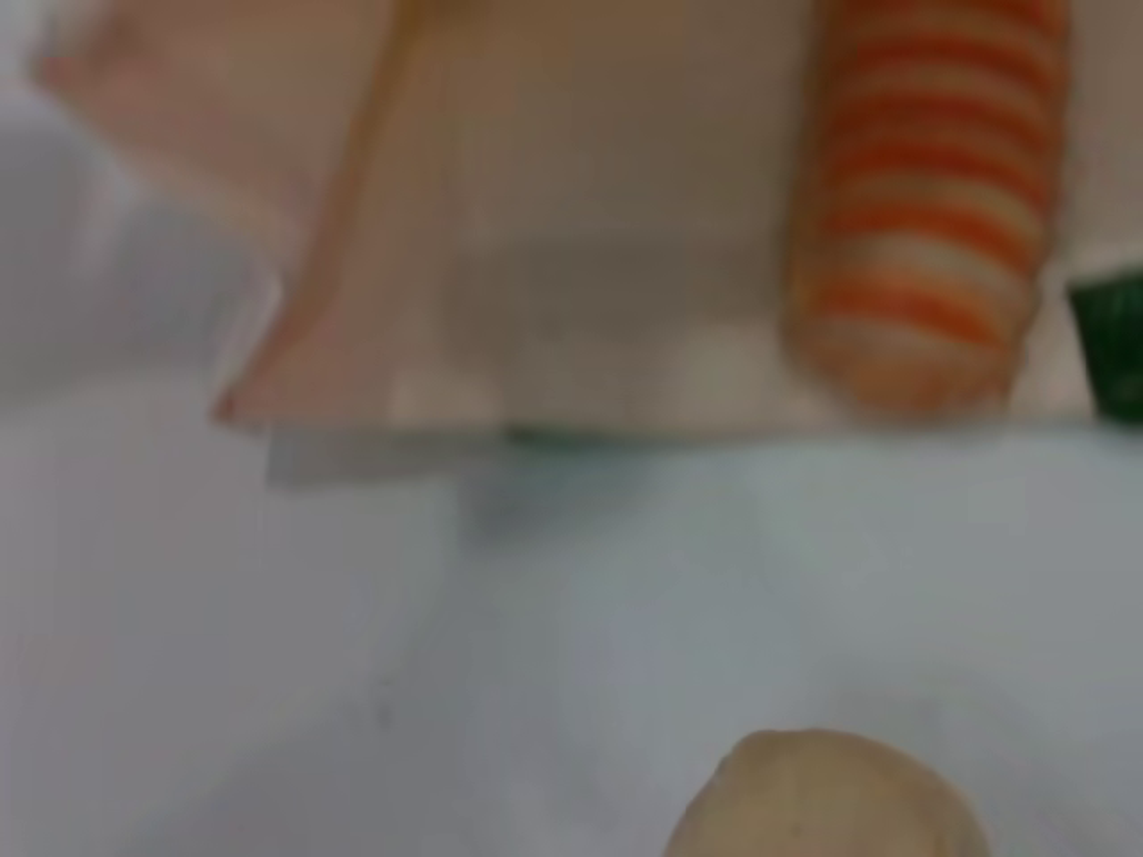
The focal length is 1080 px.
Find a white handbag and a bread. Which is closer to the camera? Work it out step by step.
White handbag: pixel (538, 215), depth: about 29.0 cm
Bread: pixel (929, 197), depth: about 24.2 cm
Depths: 24.2 < 29.0
Closer: bread
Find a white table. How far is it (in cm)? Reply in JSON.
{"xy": [447, 625], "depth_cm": 26.8}
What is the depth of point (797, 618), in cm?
25.7
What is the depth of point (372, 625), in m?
0.271
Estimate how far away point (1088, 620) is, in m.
0.247
